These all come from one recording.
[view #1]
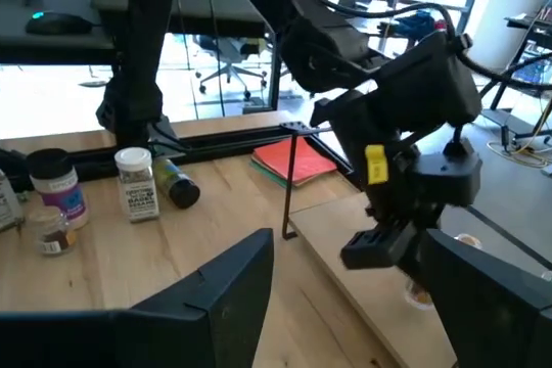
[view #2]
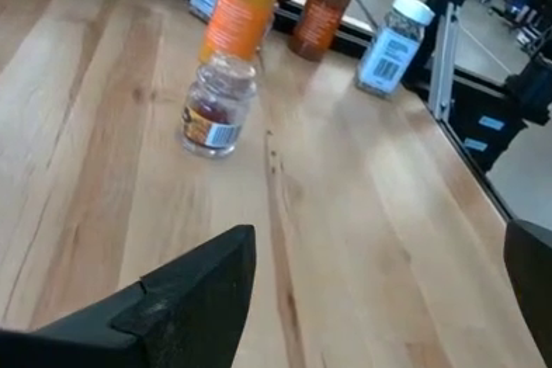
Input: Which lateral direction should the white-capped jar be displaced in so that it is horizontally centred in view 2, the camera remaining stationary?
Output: left
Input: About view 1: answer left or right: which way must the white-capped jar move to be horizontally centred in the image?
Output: right
